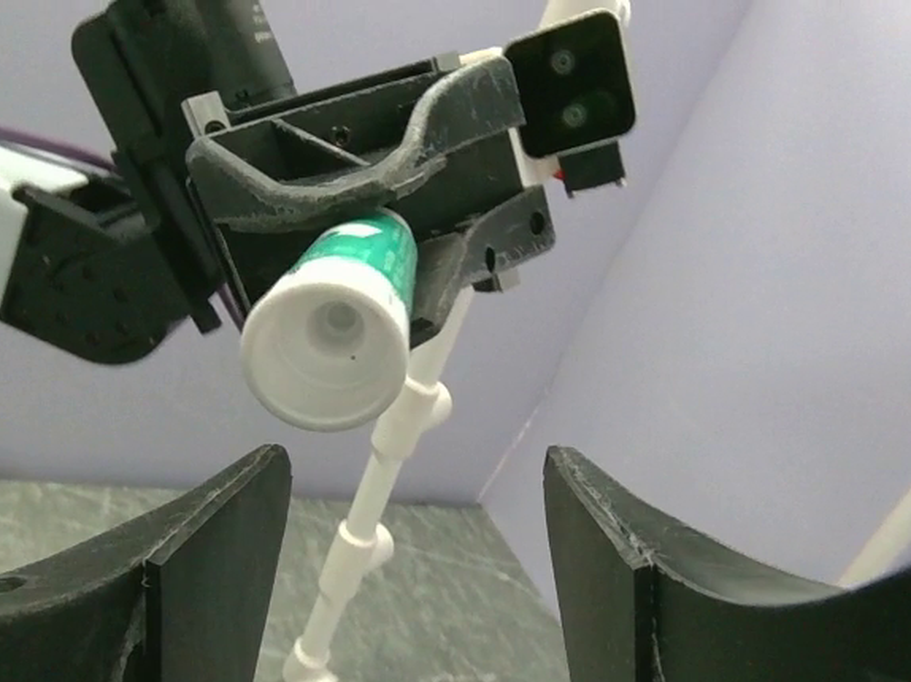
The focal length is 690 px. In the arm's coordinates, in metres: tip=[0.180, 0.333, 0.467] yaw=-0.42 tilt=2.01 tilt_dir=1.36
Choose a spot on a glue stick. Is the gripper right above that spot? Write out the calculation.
Glue stick: at (326, 324)
Going straight down, the gripper lands: below the image
Error right in the image ≈ -0.029 m
Error up in the image ≈ -0.017 m (measured in the arm's xy plane; from this camera angle, the point appears above the landing spot)
Image right, in the arm's axes = (cos(yaw), sin(yaw)) = (cos(-0.42), sin(-0.42)) = (0.913, -0.408)
Image up, in the arm's axes = (-sin(yaw), cos(yaw)) = (0.408, 0.913)
Move = error right · image right + error up · image up = -0.029 · (0.913, -0.408) + (-0.017) · (0.408, 0.913) = (-0.033, -0.004) m
Goal = tip + move = (0.180, 0.333) + (-0.033, -0.004) = (0.147, 0.329) m
Distance to move = √((-0.033)² + (-0.004)²) = 0.033 m
Lined up (within 0.02 m)? 0.033 ≥ 0.02, so no
